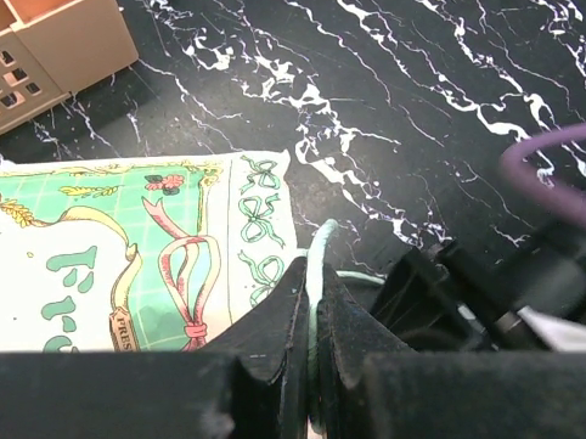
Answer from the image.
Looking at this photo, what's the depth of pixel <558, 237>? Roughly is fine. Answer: roughly 23 centimetres
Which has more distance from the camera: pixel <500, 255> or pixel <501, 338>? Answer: pixel <500, 255>
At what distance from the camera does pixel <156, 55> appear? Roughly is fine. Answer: roughly 41 centimetres
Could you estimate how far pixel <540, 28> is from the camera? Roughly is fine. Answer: roughly 45 centimetres
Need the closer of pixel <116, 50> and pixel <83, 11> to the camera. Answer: pixel <83, 11>
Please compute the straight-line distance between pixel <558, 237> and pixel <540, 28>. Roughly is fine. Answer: roughly 32 centimetres
